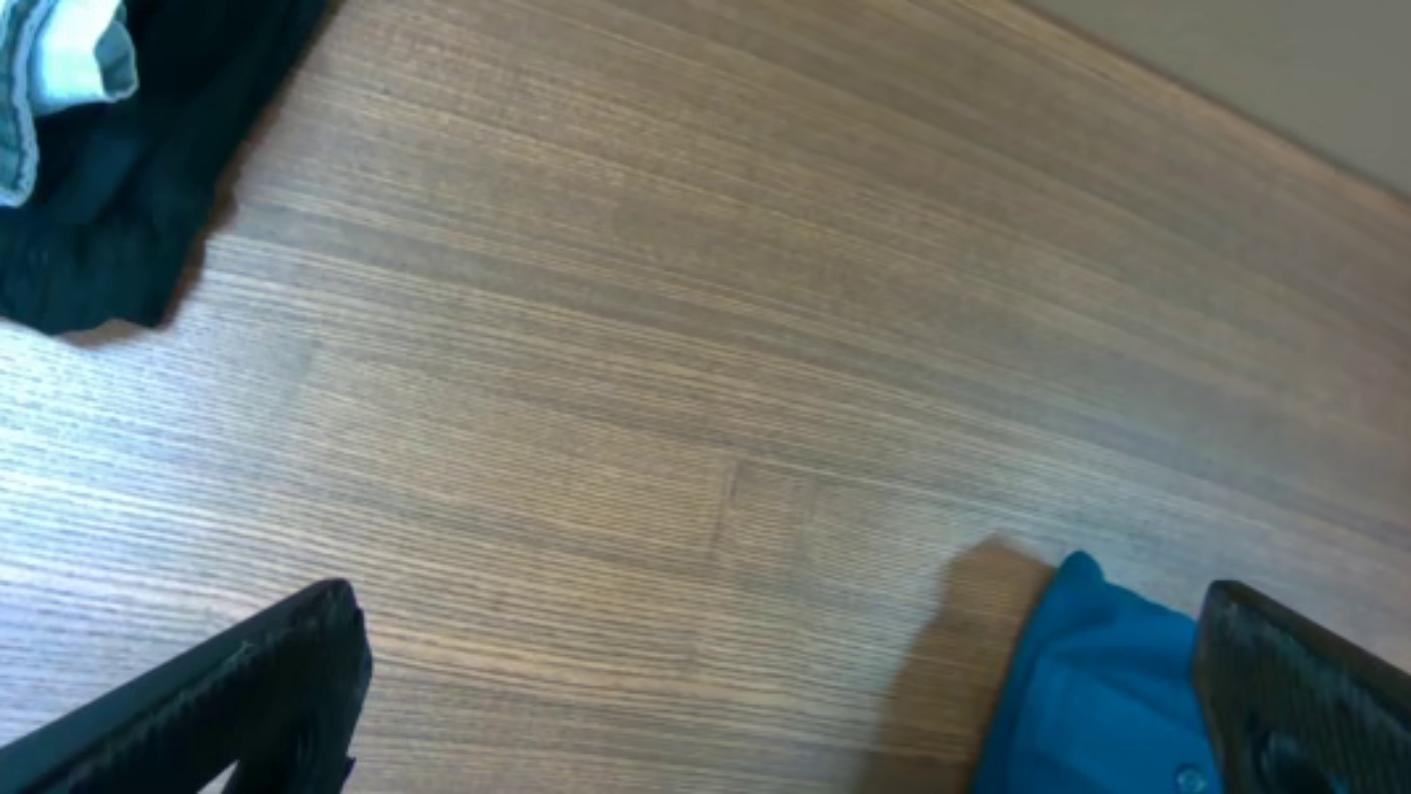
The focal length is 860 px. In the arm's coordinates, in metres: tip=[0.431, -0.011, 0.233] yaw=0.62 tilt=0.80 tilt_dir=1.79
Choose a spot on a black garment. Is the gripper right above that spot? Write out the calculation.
Black garment: at (67, 262)
Going straight down, the gripper lands at: (536, 569)
Offset right in the image ~ -0.152 m
Offset up in the image ~ 0.091 m
Image right, in the arm's axes = (cos(yaw), sin(yaw)) = (cos(0.62), sin(0.62)) = (0.814, 0.581)
Image up, in the arm's axes = (-sin(yaw), cos(yaw)) = (-0.581, 0.814)
Move = offset right * image right + offset up * image up = -0.152 * (0.814, 0.581) + 0.091 * (-0.581, 0.814) = (-0.177, -0.014) m
Goal = tip + move = (0.431, -0.011) + (-0.177, -0.014) = (0.254, -0.025) m
Distance to move = sqrt((-0.177)**2 + (-0.014)**2) = 0.178 m
Lined up (within 0.02 m)? 0.178 >= 0.02, so no
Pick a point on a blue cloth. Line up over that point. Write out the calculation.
Blue cloth: at (1098, 729)
Going straight down, the gripper lands at: (536, 569)
Offset right in the image ~ 0.221 m
Offset up in the image ~ -0.062 m
Image right, in the arm's axes = (cos(yaw), sin(yaw)) = (cos(0.62), sin(0.62)) = (0.814, 0.581)
Image up, in the arm's axes = (-sin(yaw), cos(yaw)) = (-0.581, 0.814)
Move = offset right * image right + offset up * image up = 0.221 * (0.814, 0.581) + (-0.062) * (-0.581, 0.814) = (0.216, 0.078) m
Goal = tip + move = (0.431, -0.011) + (0.216, 0.078) = (0.647, 0.067) m
Distance to move = sqrt(0.216**2 + 0.078**2) = 0.230 m
Already lined up (within 0.02 m)? 0.230 >= 0.02, so no
